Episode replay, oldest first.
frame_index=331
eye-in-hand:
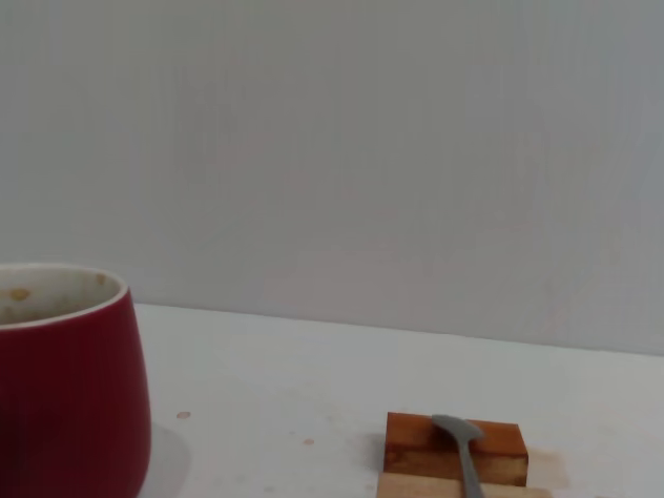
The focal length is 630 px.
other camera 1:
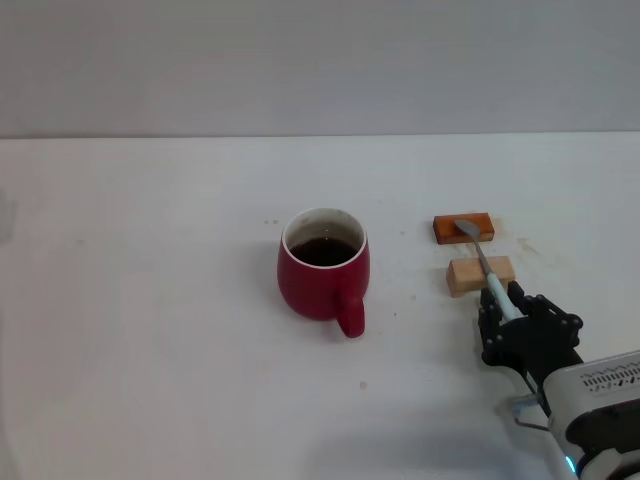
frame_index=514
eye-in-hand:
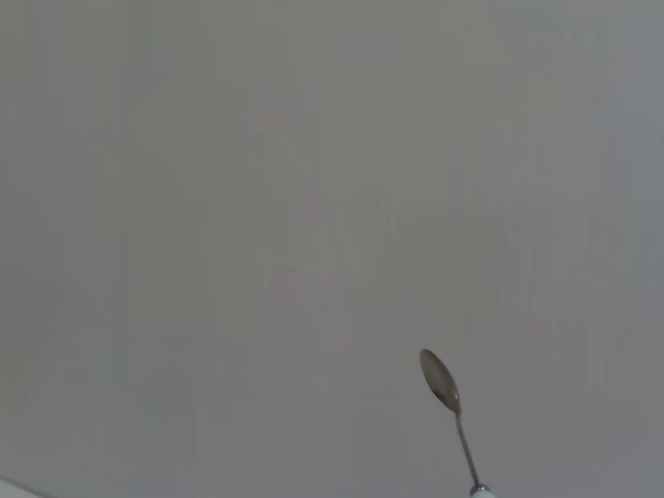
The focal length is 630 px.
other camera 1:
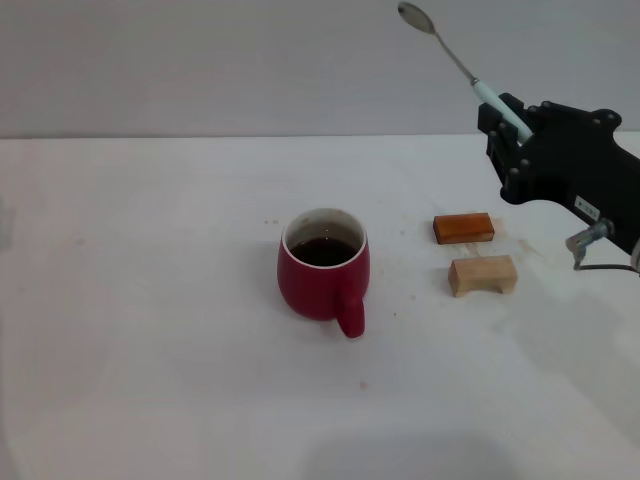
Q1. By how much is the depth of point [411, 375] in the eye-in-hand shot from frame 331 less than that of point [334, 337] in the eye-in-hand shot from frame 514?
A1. 8.6 cm

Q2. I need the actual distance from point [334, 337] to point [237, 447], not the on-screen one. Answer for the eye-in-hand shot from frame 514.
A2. 13.9 cm

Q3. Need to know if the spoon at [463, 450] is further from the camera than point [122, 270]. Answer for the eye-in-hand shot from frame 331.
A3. no

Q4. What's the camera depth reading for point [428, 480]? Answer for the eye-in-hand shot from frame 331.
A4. 22.9 cm

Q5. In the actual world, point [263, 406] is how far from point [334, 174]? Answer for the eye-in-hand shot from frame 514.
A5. 19.5 cm

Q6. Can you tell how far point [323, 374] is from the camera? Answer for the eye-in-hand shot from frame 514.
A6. 47.7 cm

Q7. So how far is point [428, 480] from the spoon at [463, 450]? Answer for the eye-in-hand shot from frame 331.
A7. 5.0 cm

